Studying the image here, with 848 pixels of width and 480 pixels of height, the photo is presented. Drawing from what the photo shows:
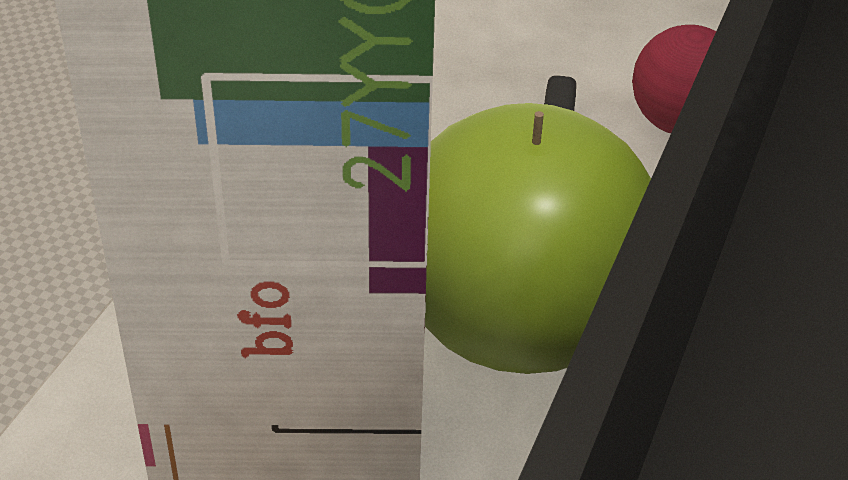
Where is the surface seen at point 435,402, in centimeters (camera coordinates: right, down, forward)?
(0.3, 4.9, 42.5)

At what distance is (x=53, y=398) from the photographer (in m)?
0.42

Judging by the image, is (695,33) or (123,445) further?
(695,33)

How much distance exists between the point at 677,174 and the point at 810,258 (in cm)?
16.5

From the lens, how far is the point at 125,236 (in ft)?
0.94

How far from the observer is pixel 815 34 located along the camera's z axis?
55.7 centimetres

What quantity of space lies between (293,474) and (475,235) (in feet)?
0.28

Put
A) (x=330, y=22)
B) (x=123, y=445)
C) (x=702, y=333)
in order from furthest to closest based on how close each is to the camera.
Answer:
(x=702, y=333) → (x=123, y=445) → (x=330, y=22)

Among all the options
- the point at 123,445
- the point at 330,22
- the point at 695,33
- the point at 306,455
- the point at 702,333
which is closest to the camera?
the point at 330,22

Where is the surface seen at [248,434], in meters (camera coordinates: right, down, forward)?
(-0.041, 0.046, 0.331)

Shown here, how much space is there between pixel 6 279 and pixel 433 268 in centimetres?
111.3

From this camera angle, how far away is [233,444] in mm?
334

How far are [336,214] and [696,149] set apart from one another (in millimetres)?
93

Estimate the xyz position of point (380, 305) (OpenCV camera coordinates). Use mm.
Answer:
(-9, 14, 300)

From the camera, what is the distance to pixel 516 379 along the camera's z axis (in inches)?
17.01

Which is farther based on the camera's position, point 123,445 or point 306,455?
point 123,445

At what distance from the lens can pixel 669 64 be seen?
490mm

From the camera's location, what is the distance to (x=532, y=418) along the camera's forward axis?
1.382 ft

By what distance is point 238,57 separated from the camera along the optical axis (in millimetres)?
254

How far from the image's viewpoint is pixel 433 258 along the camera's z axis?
1.292ft

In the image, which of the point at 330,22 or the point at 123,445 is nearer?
the point at 330,22

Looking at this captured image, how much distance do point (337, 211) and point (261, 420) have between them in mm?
70
